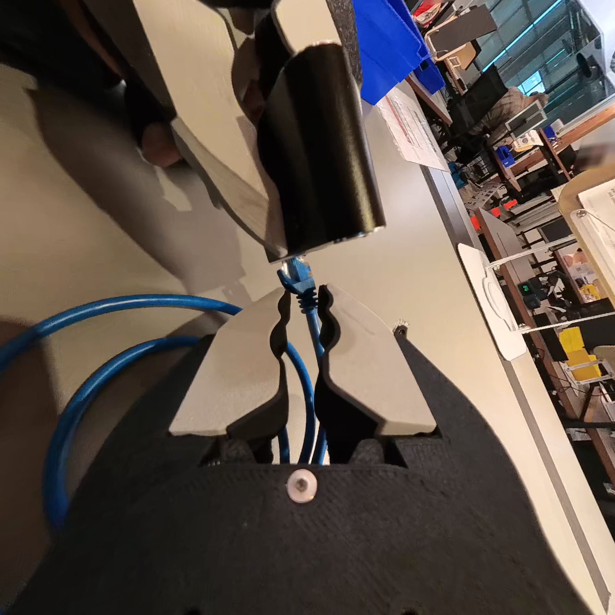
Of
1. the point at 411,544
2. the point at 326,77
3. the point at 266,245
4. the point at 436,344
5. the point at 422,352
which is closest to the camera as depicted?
the point at 411,544

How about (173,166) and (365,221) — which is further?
(173,166)

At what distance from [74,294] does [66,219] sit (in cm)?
4.0

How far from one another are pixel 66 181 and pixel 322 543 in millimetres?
191

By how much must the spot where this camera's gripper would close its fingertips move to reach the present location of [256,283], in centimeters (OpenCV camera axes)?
(-3.6, -0.8, 4.2)

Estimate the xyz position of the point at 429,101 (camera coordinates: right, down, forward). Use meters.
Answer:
(0.945, -1.596, 2.000)

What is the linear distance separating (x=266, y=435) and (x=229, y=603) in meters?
0.036

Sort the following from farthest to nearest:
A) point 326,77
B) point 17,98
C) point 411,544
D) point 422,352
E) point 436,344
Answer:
point 436,344 → point 422,352 → point 17,98 → point 326,77 → point 411,544

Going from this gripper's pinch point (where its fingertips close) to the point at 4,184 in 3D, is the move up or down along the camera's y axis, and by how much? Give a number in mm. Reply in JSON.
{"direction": "up", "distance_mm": 49}

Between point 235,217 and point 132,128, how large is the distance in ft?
0.465

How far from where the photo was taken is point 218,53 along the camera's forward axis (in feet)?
0.287

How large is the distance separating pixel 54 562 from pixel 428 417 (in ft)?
0.259

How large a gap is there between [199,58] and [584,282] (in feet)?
14.920

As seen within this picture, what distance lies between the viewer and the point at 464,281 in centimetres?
44.8

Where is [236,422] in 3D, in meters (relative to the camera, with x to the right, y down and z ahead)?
(-0.018, 0.029, 0.065)

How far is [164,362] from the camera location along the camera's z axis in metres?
0.134

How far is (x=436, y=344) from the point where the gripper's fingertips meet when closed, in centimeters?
23.9

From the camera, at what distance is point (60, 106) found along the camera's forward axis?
14.6 cm

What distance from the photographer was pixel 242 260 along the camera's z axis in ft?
0.609

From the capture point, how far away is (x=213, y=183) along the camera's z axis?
93mm

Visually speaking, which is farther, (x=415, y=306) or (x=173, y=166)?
(x=415, y=306)

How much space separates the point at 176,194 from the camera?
0.172 metres

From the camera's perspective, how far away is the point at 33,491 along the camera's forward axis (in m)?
0.095

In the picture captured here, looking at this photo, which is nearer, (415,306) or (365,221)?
(365,221)

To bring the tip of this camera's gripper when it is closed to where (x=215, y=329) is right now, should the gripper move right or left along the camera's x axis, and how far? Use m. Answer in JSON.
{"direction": "left", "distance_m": 0.055}

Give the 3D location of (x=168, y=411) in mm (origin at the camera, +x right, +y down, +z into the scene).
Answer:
(-37, 28, 68)

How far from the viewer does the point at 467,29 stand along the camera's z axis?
2.100m
